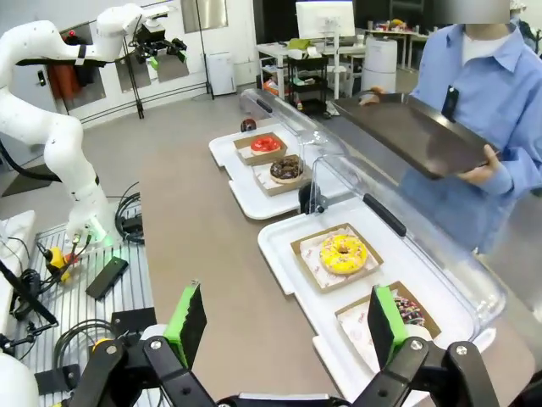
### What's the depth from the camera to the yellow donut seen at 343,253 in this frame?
60 centimetres

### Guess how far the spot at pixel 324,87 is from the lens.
334 centimetres

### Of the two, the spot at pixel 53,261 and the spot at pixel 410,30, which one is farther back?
the spot at pixel 410,30

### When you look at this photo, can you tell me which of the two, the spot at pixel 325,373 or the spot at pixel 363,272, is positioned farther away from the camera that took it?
the spot at pixel 363,272

